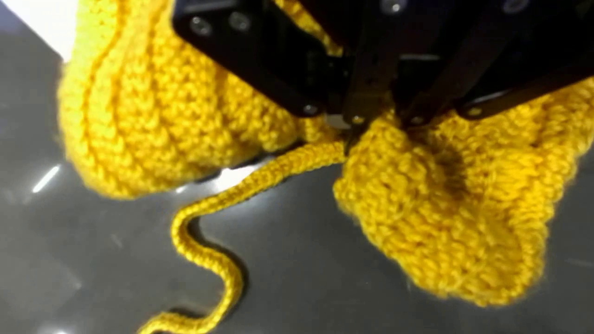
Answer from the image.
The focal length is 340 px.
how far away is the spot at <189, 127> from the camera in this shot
about 5.1 inches
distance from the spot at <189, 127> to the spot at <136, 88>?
about 0.9 inches
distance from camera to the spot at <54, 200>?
about 8.2 inches
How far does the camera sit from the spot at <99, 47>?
about 5.4 inches
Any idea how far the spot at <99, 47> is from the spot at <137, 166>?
about 2.0 inches
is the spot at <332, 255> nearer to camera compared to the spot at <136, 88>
no
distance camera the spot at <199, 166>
about 5.6 inches
